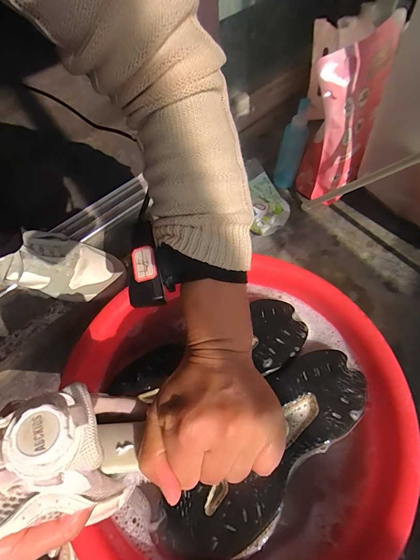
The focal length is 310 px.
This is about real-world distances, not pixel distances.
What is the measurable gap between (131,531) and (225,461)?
186 mm

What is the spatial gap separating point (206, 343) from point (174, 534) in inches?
8.22

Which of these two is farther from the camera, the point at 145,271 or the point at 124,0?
the point at 145,271

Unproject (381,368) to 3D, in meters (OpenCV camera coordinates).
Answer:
(0.192, 0.098, 0.343)

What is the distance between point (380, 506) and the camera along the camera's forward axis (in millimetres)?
279

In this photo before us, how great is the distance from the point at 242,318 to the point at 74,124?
705mm

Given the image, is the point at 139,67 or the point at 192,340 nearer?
the point at 139,67

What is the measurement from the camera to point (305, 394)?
0.327m

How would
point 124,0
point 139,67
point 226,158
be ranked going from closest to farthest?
point 124,0 → point 139,67 → point 226,158

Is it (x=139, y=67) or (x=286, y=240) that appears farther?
(x=286, y=240)

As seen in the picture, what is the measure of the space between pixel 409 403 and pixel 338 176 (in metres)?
0.397

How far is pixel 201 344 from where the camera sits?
0.767ft

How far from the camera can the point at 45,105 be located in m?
0.758

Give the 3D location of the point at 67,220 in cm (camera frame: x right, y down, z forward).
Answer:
(-25.4, -10.6, 54.8)

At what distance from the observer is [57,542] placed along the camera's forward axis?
0.197 metres

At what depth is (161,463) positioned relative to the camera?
7.45 inches

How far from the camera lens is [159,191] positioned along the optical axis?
22.4cm

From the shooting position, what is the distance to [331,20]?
56.9 cm

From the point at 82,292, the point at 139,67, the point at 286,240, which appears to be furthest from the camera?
the point at 286,240

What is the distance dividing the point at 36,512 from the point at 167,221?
0.190 meters

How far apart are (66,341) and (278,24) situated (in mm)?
710

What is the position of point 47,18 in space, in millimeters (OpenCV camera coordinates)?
(-83, -133, 156)

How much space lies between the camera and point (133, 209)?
0.563m
